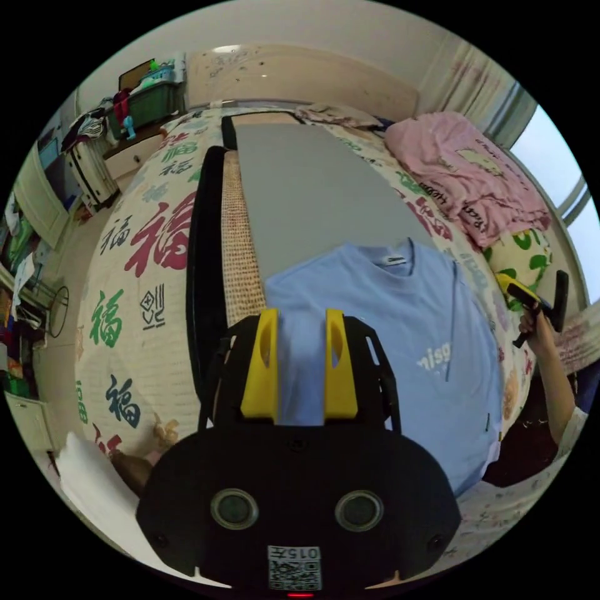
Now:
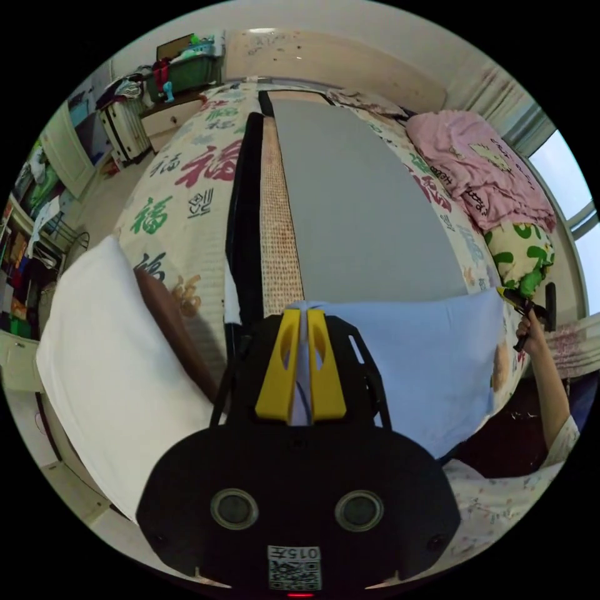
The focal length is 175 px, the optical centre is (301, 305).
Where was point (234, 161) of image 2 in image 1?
[186, 232]
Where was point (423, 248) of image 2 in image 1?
[433, 313]
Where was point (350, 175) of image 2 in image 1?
[339, 225]
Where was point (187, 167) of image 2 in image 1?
[137, 239]
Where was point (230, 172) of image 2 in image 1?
[181, 253]
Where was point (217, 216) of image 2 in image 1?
[172, 332]
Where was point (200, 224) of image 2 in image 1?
[157, 343]
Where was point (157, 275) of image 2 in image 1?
[131, 409]
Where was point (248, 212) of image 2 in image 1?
[212, 325]
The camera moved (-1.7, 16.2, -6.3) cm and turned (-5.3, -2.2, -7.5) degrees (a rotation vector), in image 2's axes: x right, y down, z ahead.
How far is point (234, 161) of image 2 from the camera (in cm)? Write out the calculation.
Match in image 1: (186, 232)
Lens distortion: too large to triangulate
Depth ≈ 31.5 cm
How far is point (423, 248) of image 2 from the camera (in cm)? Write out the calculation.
Match in image 1: (433, 313)
Lens distortion: too large to triangulate
Depth ≈ 35.1 cm
